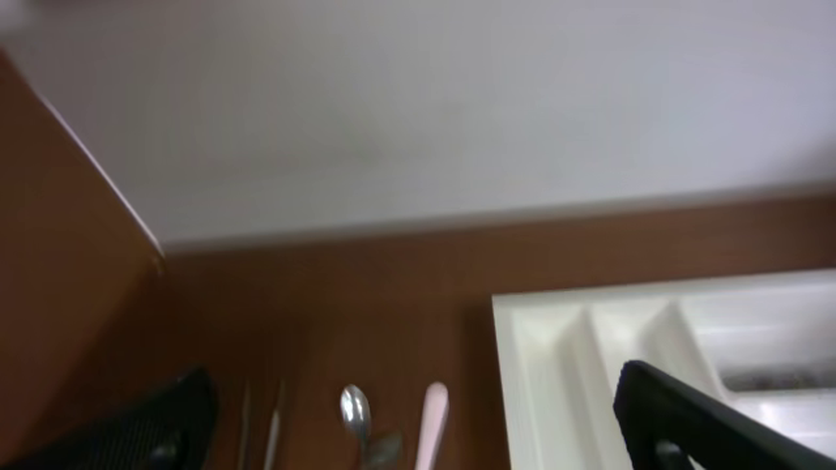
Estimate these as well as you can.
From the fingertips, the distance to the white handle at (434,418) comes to 35.1 centimetres.
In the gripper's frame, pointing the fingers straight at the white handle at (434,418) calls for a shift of 1.5 centimetres to the right and 27.1 centimetres down.
